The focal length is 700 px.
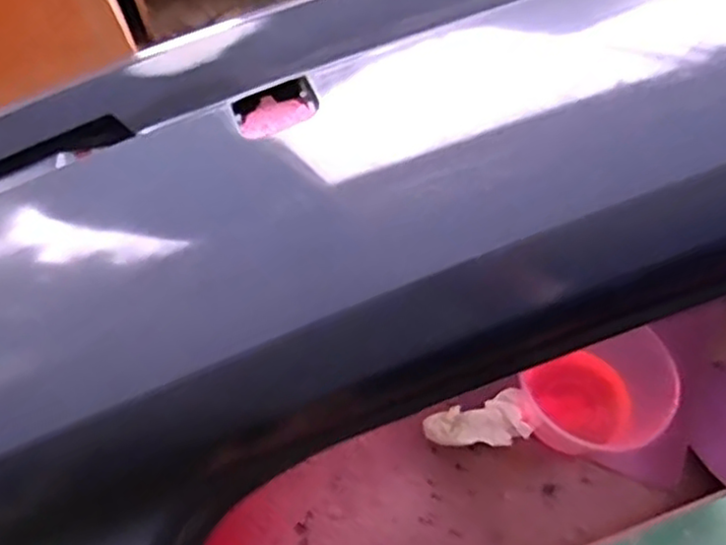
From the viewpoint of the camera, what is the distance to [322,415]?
1.306ft

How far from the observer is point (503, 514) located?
537mm

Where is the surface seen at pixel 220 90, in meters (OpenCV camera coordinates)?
(-0.096, -0.123, 0.470)

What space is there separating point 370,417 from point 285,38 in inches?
10.03

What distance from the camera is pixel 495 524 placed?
534mm

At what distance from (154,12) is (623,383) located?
1.616 meters

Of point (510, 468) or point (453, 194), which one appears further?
point (510, 468)

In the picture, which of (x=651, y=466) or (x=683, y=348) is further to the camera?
(x=683, y=348)

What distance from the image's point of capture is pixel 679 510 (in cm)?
51.5

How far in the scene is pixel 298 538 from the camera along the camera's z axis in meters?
0.532

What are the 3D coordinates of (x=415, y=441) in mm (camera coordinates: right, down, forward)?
(42, 135, 562)

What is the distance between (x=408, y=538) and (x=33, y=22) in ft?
4.074

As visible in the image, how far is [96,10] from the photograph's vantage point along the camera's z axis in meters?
1.362

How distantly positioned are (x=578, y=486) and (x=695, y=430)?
0.342ft

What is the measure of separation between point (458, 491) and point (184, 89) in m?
0.360

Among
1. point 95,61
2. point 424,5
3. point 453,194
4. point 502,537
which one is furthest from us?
point 95,61

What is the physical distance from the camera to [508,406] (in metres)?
0.557

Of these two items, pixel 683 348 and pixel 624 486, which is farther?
pixel 683 348

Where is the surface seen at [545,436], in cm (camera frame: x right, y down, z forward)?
(14.5, 13.0, 55.8)

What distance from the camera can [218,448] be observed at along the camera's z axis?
400 millimetres

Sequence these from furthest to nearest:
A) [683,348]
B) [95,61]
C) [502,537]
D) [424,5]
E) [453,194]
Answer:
[95,61]
[683,348]
[502,537]
[424,5]
[453,194]

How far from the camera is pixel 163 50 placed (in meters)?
0.449

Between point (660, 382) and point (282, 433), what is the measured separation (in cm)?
29.7
